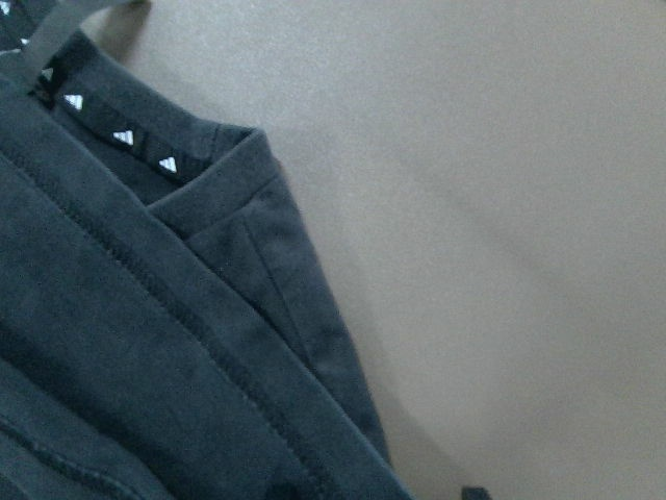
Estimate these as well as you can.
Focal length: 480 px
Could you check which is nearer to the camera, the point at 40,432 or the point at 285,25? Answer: The point at 40,432
